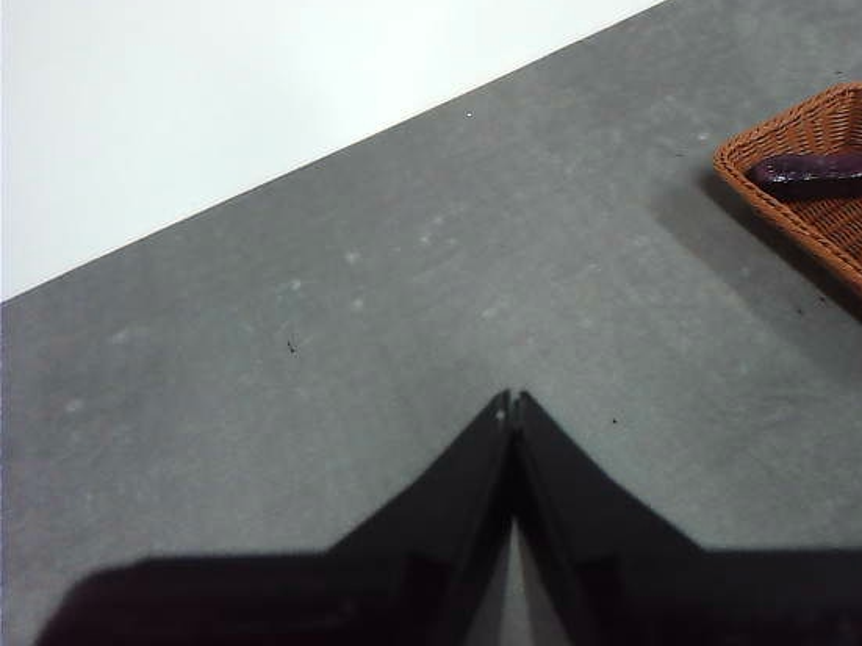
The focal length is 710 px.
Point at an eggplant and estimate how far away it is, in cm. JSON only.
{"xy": [836, 175], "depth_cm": 65.5}
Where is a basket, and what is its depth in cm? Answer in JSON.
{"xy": [856, 114], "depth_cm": 73.0}
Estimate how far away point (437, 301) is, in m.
0.701
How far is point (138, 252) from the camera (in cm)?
83.5
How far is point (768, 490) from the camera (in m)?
0.519
